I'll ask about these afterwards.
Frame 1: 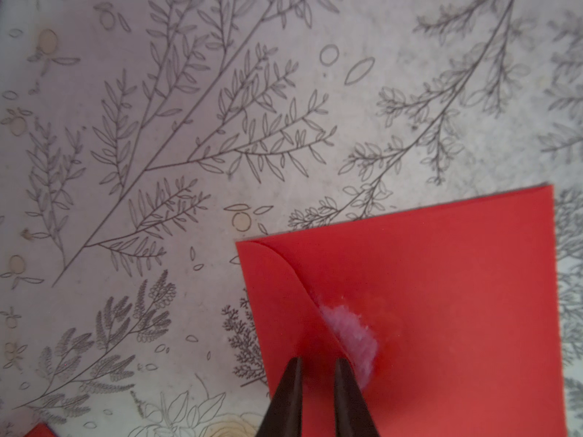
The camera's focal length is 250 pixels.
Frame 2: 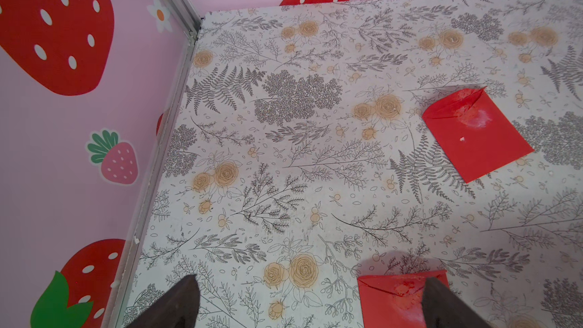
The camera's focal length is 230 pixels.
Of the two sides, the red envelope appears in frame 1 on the right.
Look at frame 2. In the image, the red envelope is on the right.
